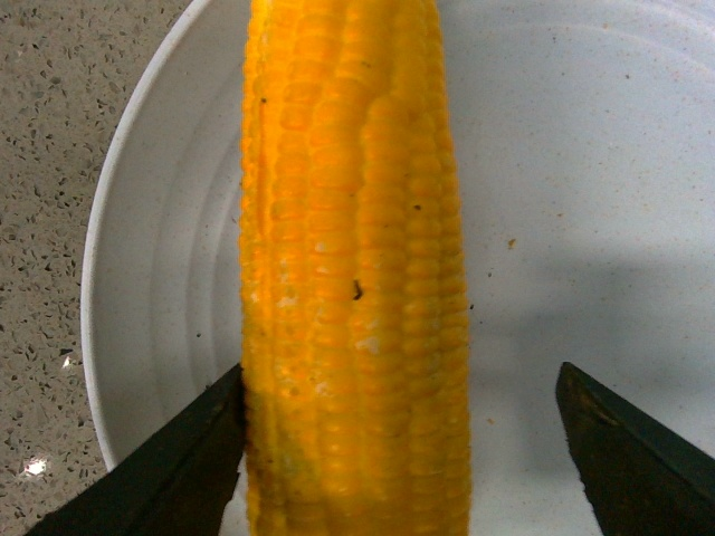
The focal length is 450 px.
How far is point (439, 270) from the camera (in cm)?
8.1
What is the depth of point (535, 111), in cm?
11.7
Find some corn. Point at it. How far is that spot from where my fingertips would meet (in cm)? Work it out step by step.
Where the fingertips would meet: at (392, 373), depth ≈ 10.0 cm
Corn: at (352, 279), depth ≈ 7.5 cm
Forward = object depth - fingertip depth = 7.5 - 10.0 = -2.5 cm
Right of the fingertips ≈ -0.9 cm
Down from the fingertips ≈ -2.1 cm
Total distance = √(forward² + right² + down²) = √((-2.5)² + (-0.9)² + (-2.1)²) = 3.4 cm
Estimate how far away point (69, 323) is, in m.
0.131
